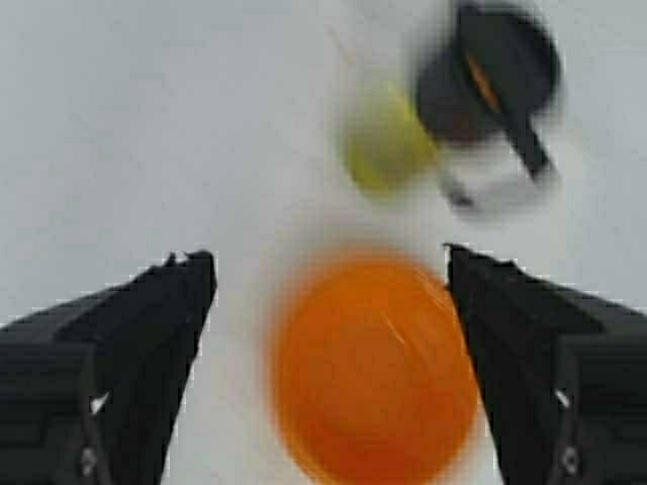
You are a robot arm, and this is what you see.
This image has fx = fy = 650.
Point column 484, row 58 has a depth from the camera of 34.5 cm.
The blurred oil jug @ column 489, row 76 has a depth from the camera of 34.7 cm.
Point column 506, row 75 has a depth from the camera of 34.7 cm.
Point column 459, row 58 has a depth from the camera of 35.4 cm.
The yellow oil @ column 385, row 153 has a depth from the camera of 44.7 cm.
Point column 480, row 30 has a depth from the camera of 34.4 cm.
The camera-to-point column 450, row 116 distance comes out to 37.5 cm.
